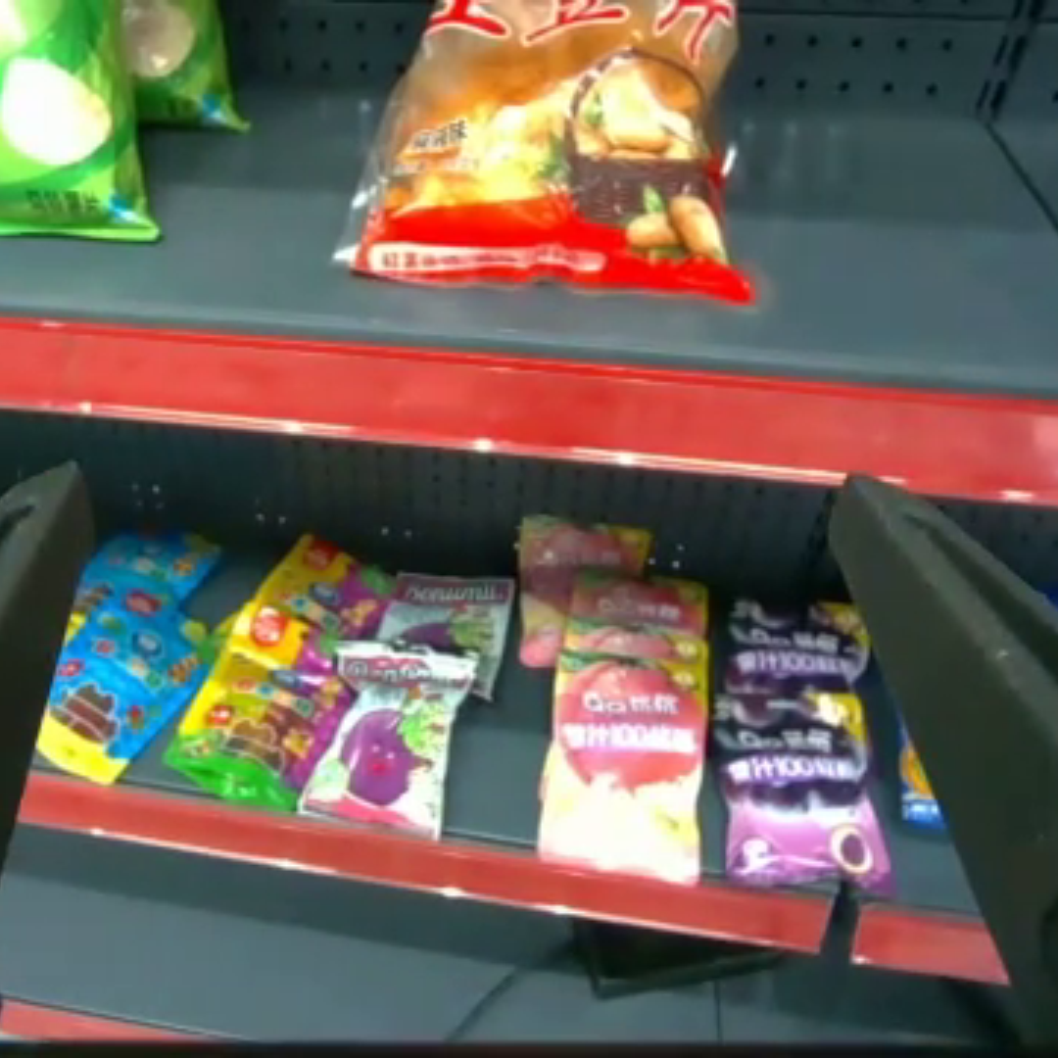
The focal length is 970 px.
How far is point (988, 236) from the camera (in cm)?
46.1
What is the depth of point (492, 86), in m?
0.42
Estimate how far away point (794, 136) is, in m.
0.55
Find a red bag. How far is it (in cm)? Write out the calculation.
Location: (545, 177)
Edges: (374, 151), (721, 151)
Size in the image = 721 - 374 = 347 px
Real size ≈ 15.3 cm
Distance = focal length × real size / size in the image = 970 × 15.3 / 347 = 42.8 cm
